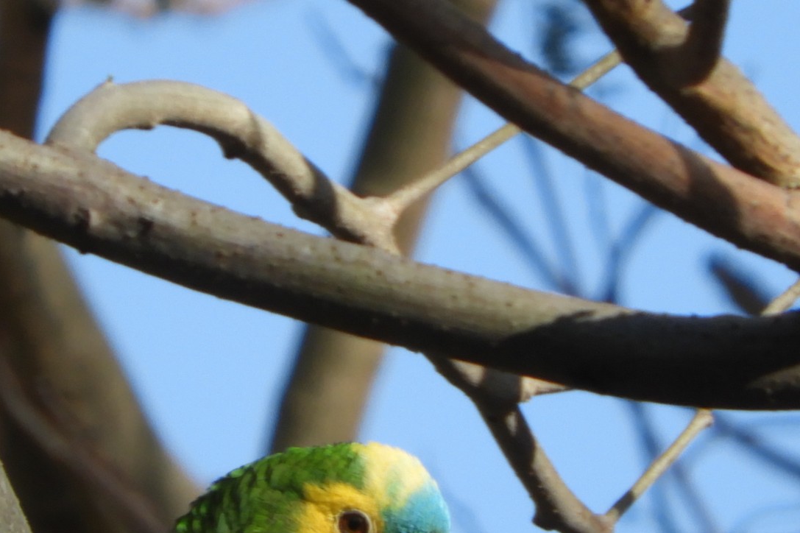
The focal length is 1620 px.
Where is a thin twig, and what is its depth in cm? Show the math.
Pixel: (485, 146)
Edges: (391, 207), (619, 57)
Apparent span = √((619 - 391)² + (207 - 57)²) = 273 px
Physical span ≈ 7.5 cm
Distance from the camera = focal length · physical span / apparent span = 1620 · 7.5 / 273 = 44.5 cm
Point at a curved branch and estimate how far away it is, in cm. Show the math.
Pixel: (234, 144)
Edges: (88, 93), (393, 218)
Apparent span = √((393 - 88)² + (218 - 93)²) = 330 px
Physical span ≈ 8.8 cm
Distance from the camera = focal length · physical span / apparent span = 1620 · 8.8 / 330 = 43.2 cm
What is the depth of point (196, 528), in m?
0.47
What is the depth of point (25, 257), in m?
0.64
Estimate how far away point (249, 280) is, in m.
0.31
